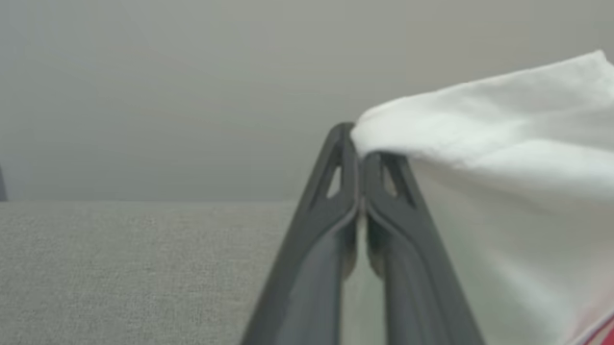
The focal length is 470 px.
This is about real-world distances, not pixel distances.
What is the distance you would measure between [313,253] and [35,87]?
0.709m

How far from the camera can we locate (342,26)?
0.619 meters

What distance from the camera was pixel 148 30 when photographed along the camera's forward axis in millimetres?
615

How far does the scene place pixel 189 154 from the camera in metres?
0.737

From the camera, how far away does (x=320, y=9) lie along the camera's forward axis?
60.4 cm

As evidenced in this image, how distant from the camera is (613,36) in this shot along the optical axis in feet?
2.100

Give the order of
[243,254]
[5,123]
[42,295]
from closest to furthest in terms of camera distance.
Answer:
[42,295] < [243,254] < [5,123]

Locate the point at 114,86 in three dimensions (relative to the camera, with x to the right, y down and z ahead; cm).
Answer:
(-26.7, -12.2, 66.3)

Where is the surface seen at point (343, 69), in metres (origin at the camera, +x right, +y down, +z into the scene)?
(0.052, -0.148, 0.660)

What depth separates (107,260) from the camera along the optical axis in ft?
1.404

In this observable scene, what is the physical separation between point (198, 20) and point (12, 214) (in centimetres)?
30.6

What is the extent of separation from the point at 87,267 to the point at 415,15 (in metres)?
0.482

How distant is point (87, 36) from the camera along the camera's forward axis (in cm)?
61.8

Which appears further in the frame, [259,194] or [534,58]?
[259,194]

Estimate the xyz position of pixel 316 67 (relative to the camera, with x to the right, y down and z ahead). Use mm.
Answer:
(14, -150, 656)

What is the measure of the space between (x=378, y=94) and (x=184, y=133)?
0.967 ft

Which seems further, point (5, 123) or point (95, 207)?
point (5, 123)

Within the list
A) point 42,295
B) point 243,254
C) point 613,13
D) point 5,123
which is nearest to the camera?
point 42,295

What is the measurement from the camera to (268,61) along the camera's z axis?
64.7cm

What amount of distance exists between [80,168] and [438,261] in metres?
0.768

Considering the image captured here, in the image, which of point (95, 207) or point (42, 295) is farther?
point (95, 207)

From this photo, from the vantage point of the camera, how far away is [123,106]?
683 millimetres

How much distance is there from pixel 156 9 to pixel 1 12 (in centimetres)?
19.4
